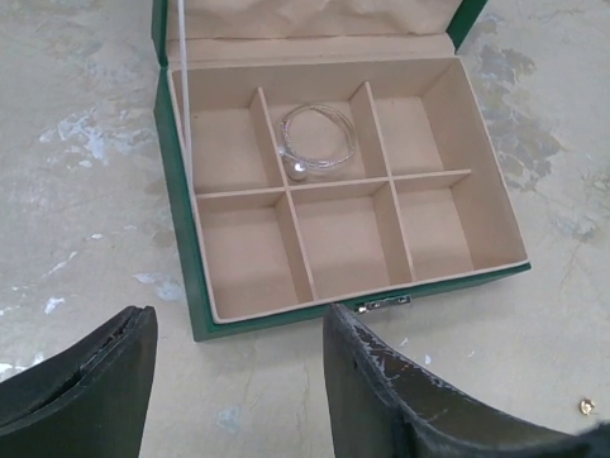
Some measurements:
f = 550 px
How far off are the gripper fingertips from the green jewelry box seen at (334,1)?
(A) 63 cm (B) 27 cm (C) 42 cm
(B) 27 cm
